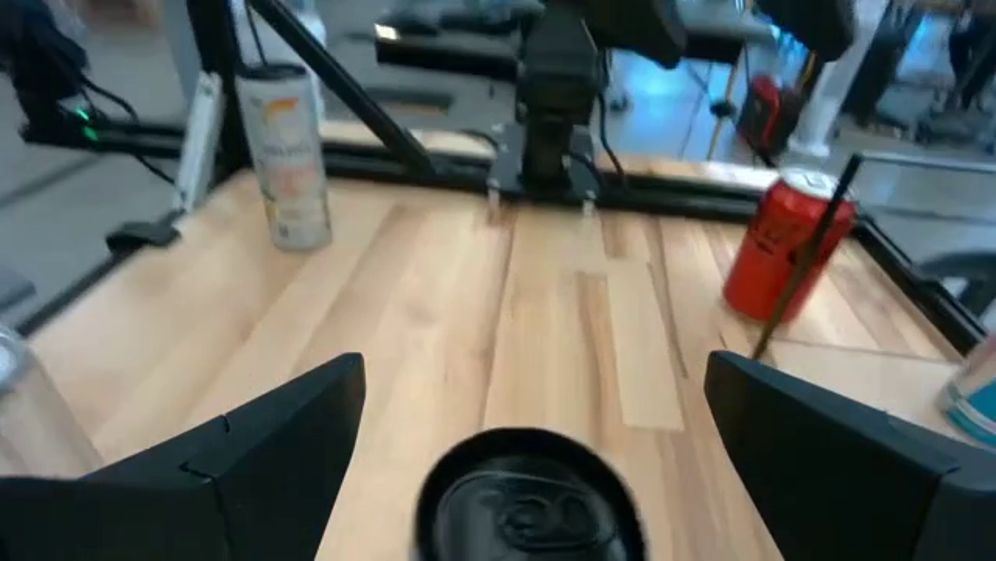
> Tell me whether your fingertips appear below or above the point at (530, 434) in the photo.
above
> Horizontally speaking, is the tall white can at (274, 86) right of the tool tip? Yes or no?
no
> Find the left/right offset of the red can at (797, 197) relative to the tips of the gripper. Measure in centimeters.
21.1 centimeters right
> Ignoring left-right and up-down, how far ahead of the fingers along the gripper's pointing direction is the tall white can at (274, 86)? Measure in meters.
~0.315 meters
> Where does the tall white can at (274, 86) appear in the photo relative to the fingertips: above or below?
above
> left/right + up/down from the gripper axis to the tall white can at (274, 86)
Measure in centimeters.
18.0 centimeters left, 6.2 centimeters up
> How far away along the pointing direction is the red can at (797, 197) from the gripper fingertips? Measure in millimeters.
~272 millimeters
